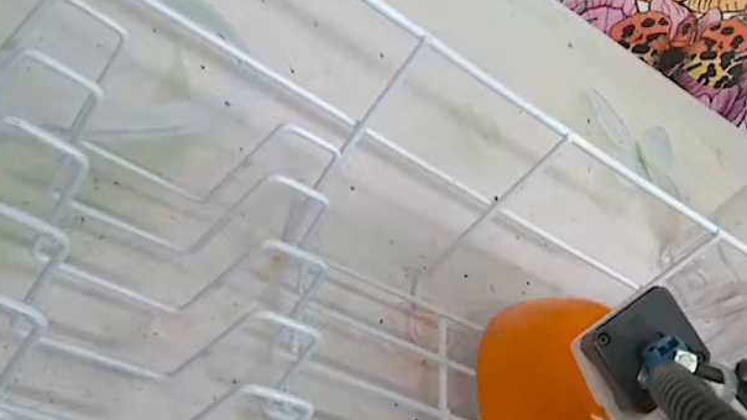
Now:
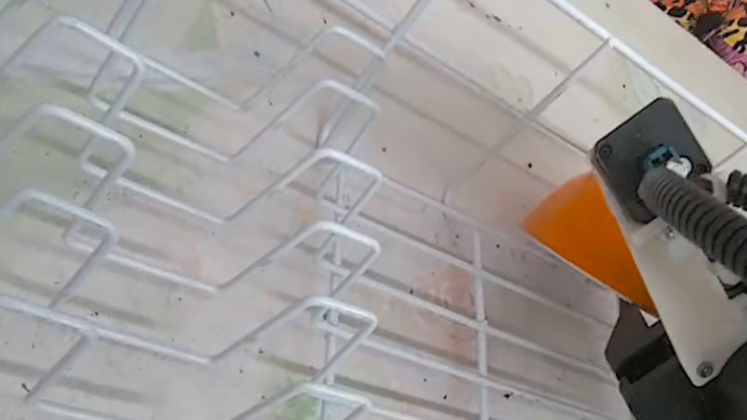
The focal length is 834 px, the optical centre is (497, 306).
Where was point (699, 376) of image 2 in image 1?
moved
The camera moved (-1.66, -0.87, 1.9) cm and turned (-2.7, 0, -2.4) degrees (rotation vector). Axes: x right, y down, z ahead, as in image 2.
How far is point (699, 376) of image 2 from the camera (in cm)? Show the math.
Same point in image 1: it moved, so can't triangulate
Depth: about 30.5 cm
